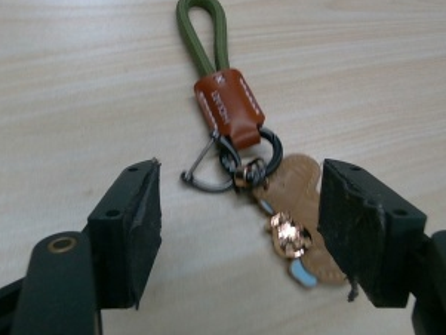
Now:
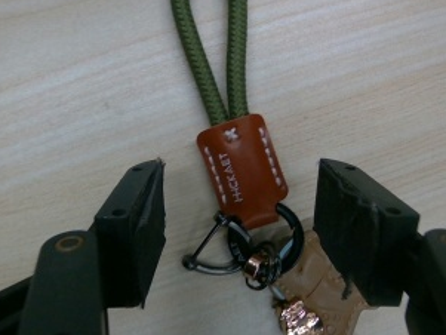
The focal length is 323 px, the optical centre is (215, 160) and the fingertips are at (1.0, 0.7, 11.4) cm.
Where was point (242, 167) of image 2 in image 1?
[229, 100]
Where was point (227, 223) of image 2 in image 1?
[219, 137]
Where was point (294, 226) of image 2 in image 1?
[274, 142]
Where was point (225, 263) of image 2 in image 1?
[219, 183]
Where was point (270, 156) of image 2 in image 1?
[249, 96]
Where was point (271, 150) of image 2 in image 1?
[250, 92]
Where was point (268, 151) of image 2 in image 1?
[248, 93]
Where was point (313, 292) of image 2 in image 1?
[296, 205]
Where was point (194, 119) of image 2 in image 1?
[191, 81]
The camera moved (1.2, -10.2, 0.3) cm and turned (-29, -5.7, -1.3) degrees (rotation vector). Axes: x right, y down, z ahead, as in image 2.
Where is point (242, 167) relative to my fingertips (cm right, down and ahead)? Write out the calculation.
Same point in image 1: (229, 100)
Lens distortion: small
Without the rotation = (229, 100) rotated by (29, 5.7, 1.3) degrees = (275, -108)
Parallax in y = -108 - 167 = -275 px
Pixels from centre = -108 - 160 = -268 px
Depth = (focal length * move down - pixels from centre * move ahead) / parallax = (323 * (-10.2) - (-268) * 0.3) / (-275) = (-3294.6 - (-80.4)) / (-275) = -3214.2 / (-275) = 11.7 cm
Right of the camera = (x - centre x) * depth / focal length = (242 - 215) * 11.7 / 323 = 1.0 cm
Down from the camera = (y - centre y) * depth / focal length = (167 - 160) * 11.7 / 323 = 0.3 cm
From the fingertips = (right, down, depth) - fingertips = (1.0, 0.3, 11.7) - (1.0, 0.7, 11.4) = (0.0, -0.4, 0.3) cm
Between the fingers? yes
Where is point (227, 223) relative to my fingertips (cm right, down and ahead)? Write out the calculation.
Same point in image 1: (219, 137)
Lens distortion: small
Without the rotation = (219, 137) rotated by (29, 5.7, 1.3) degrees = (259, -51)
Parallax in y = -51 - 223 = -274 px
Pixels from centre = -51 - 160 = -211 px
Depth = (focal length * move down - pixels from centre * move ahead) / parallax = (323 * (-10.2) - (-211) * 0.3) / (-274) = (-3294.6 - (-63.3)) / (-274) = -3231.3 / (-274) = 11.8 cm
Right of the camera = (x - centre x) * depth / focal length = (227 - 215) * 11.8 / 323 = 0.4 cm
Down from the camera = (y - centre y) * depth / focal length = (223 - 160) * 11.8 / 323 = 2.3 cm
From the fingertips = (right, down, depth) - fingertips = (0.4, 2.3, 11.8) - (1.0, 0.7, 11.4) = (-0.6, 1.6, 0.4) cm
Between the fingers? maybe
